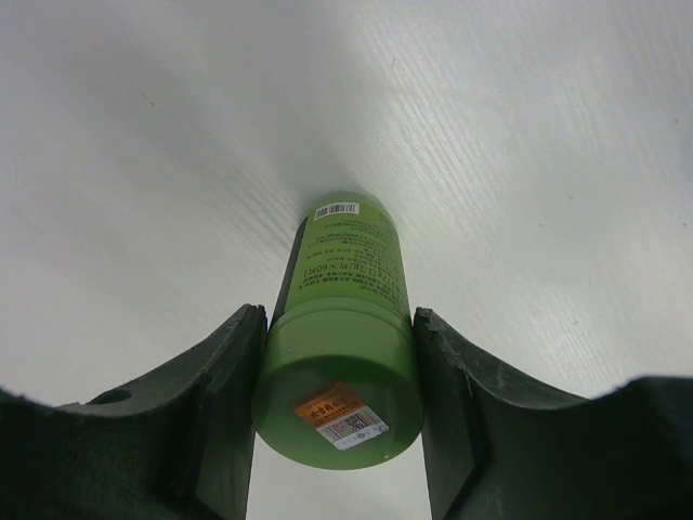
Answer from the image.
**Question:** Can you tell how far the spot at pixel (135, 70) is from the camera (centimetres)?
**Answer:** ~16.9 cm.

**Question:** distance the spot at pixel (280, 138) and the spot at pixel (169, 53)
(in centimetres)
**Answer:** ~5.4 cm.

**Question:** What's the 3D distance the spot at pixel (135, 70) to the spot at pixel (668, 111) (centimetres)?
**Answer:** ~22.8 cm.

**Question:** Depth reading at the spot at pixel (668, 111) (centimetres)?
**Answer:** ~18.6 cm.

